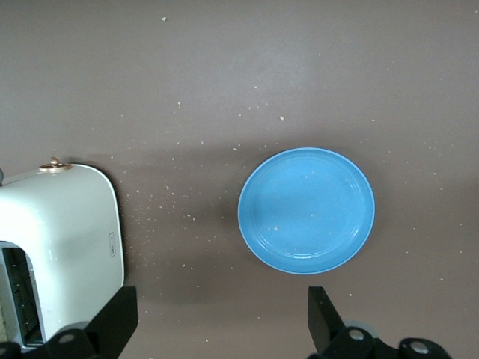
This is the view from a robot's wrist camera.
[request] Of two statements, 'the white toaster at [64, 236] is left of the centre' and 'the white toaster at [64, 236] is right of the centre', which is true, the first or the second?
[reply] the first
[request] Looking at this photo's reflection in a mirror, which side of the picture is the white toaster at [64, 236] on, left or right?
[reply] right
